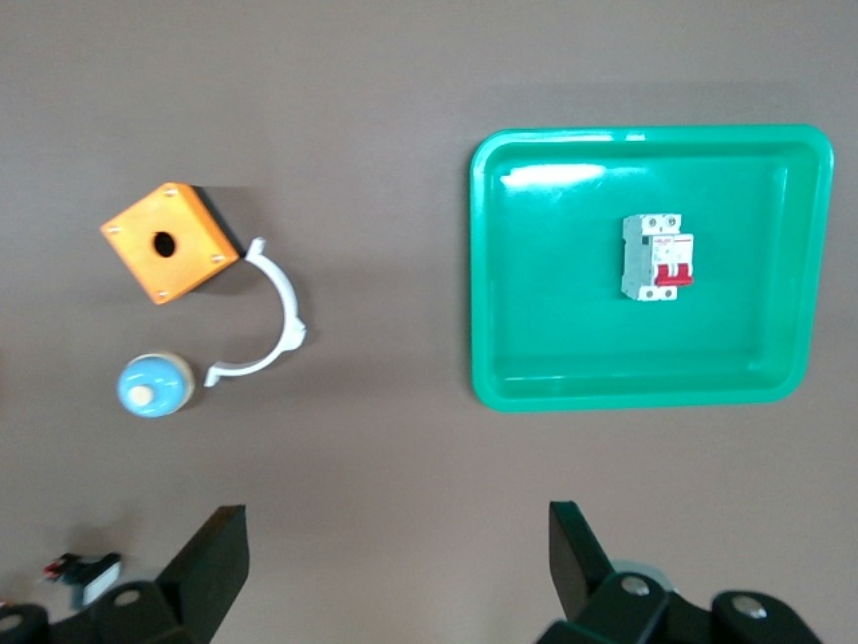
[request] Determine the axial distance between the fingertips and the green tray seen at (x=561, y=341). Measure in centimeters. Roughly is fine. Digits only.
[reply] 36
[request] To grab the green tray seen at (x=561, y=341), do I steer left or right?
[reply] right
